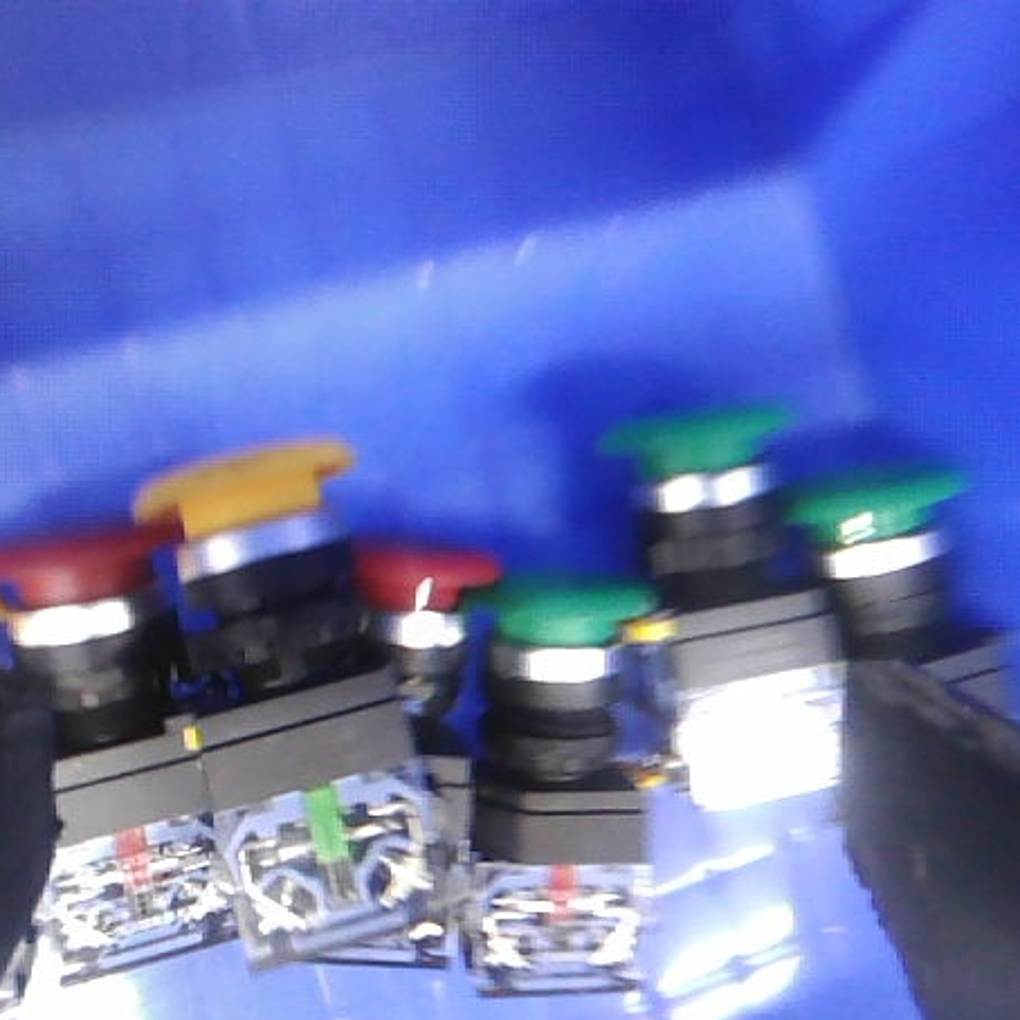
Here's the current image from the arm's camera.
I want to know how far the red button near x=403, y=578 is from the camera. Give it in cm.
It's about 19.8cm away.
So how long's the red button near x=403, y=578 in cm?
Roughly 2.4cm at its longest.
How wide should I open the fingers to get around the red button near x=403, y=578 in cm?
Maybe 1.0cm.
